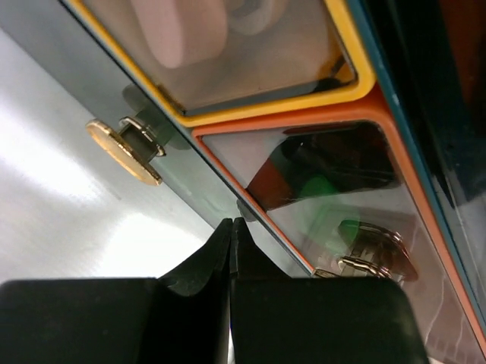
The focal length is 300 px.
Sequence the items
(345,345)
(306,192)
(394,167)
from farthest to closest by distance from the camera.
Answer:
(306,192), (394,167), (345,345)

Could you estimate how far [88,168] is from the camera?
0.16 meters

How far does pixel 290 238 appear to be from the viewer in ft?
0.46

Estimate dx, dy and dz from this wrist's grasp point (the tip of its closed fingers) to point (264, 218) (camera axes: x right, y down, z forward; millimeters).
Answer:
(14, -4, -15)

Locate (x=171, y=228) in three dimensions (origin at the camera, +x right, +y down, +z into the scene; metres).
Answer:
(-0.047, 0.029, 0.194)

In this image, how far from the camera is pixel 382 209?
80 millimetres

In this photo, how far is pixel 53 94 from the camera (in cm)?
14.9

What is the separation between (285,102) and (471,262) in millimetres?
59

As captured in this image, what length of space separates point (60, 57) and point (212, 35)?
0.306 feet

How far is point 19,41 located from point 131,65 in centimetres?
8.4

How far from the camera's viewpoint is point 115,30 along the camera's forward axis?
83mm

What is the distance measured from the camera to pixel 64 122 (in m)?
0.15

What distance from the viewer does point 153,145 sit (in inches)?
4.99

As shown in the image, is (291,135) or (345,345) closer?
(345,345)

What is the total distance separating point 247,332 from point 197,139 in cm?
8.3

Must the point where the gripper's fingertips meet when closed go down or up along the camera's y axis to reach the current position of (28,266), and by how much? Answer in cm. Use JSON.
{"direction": "down", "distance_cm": 2.2}

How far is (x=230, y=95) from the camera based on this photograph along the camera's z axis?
7.7 cm

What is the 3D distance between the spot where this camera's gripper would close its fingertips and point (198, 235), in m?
0.07

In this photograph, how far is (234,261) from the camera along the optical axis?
0.292ft

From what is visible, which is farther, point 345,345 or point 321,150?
point 321,150

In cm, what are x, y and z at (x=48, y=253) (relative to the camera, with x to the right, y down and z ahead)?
(-10.1, 3.6, 15.3)

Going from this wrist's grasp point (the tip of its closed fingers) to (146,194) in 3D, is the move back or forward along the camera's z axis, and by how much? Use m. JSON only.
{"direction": "forward", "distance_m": 0.033}

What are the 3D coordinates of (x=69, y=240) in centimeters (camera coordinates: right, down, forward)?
(-9.3, 3.0, 15.9)

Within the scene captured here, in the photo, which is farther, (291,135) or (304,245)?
(304,245)

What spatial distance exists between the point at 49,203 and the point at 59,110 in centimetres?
4.8

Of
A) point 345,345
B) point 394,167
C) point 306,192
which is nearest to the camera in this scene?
point 345,345
